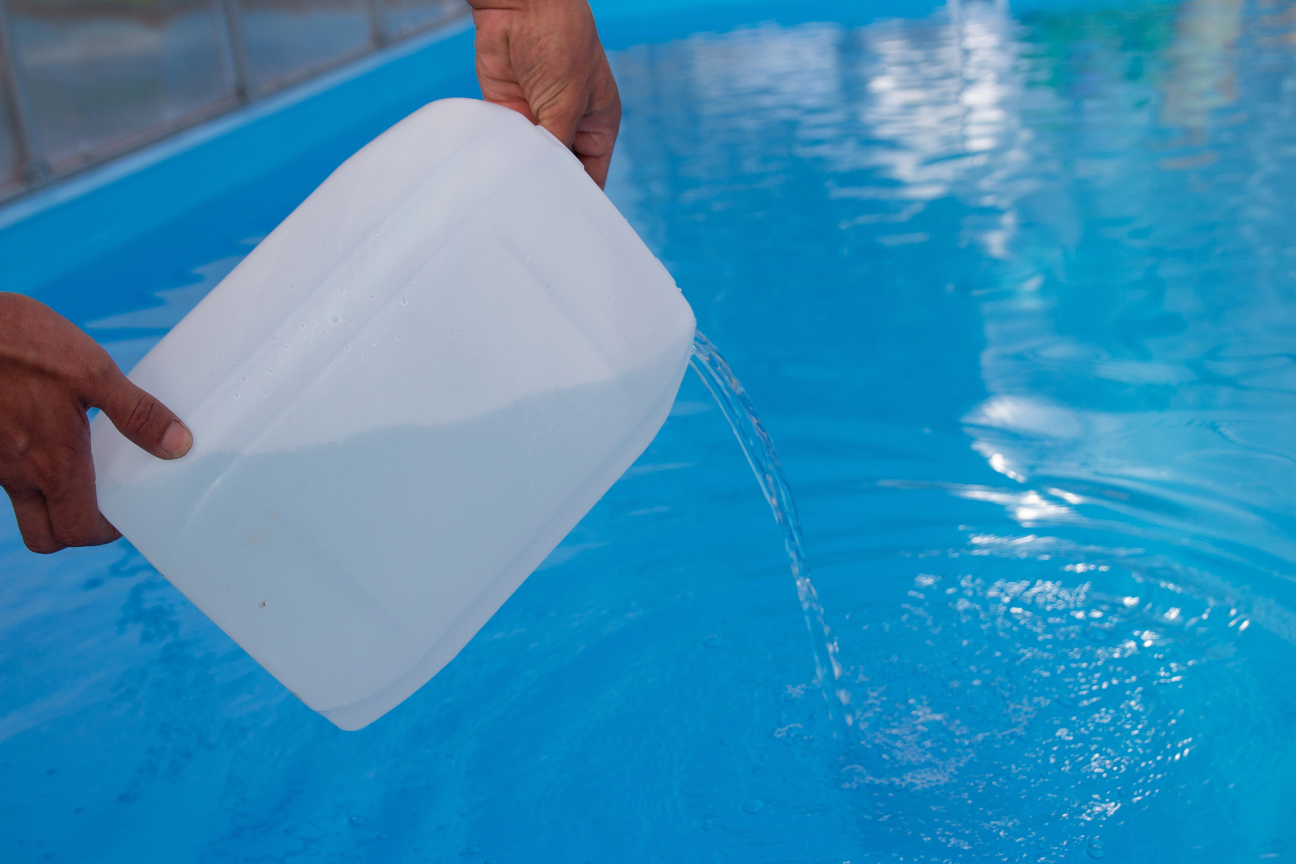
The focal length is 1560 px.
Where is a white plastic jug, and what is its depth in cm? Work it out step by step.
Position in the image: (403, 405)
Endpoints: (221, 628), (584, 177)
Apparent span = √((584 − 221)² + (628 − 177)²) = 579 px
True span ≈ 34.0 cm
Depth = focal length × true span / apparent span = 1560 × 34.0 / 579 = 91.6 cm
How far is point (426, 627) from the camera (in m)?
0.94
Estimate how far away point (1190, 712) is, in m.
1.18
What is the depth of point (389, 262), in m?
0.90
